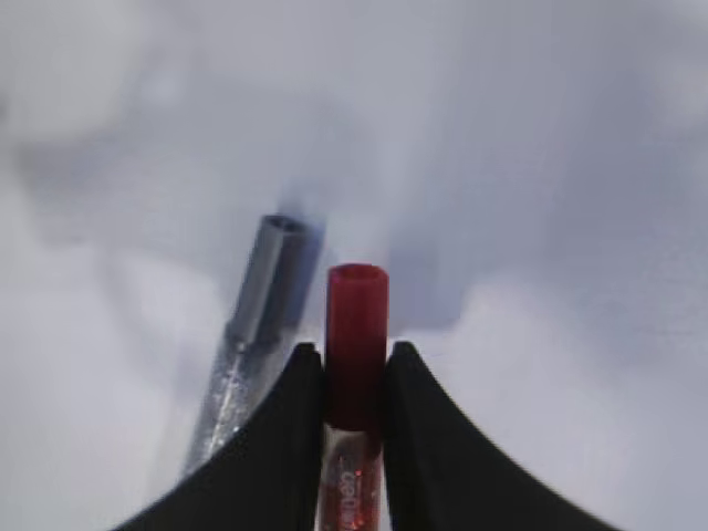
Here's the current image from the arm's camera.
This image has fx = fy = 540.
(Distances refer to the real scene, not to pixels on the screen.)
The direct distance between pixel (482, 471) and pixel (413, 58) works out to 8.7 centimetres.
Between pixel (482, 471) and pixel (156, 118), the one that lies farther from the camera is pixel (156, 118).
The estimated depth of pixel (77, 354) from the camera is 14.9 centimetres.
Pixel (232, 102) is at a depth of 12.6 centimetres.
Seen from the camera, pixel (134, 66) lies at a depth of 12.4 centimetres.
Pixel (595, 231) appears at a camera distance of 13.2 centimetres.
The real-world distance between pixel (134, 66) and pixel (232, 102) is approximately 2.3 centimetres.
